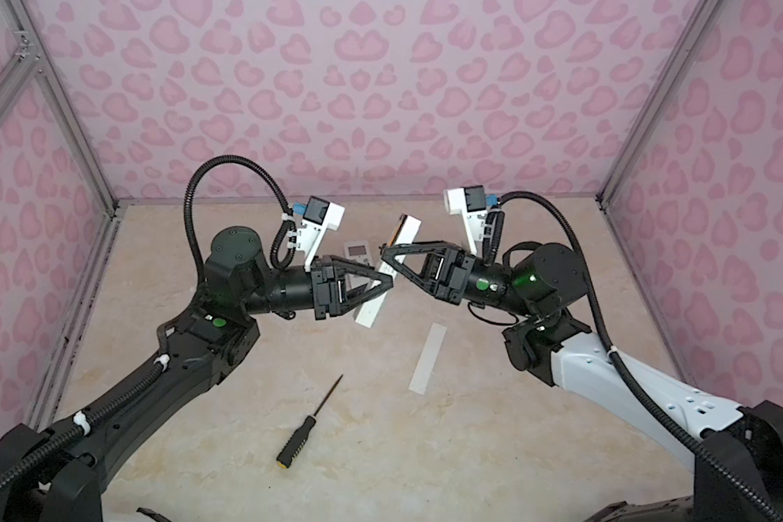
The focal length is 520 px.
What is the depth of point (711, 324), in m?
0.959
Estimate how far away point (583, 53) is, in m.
0.993
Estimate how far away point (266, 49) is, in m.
0.980
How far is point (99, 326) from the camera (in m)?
1.020
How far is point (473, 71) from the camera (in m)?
1.021
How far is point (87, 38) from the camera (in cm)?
95.0
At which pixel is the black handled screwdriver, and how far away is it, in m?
(297, 442), 0.854 m
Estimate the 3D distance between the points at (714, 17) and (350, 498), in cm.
101.7
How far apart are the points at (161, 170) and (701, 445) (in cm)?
108.2
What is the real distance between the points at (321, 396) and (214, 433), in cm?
19.2
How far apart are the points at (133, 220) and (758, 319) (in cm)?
122.1
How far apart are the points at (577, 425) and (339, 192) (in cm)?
69.3
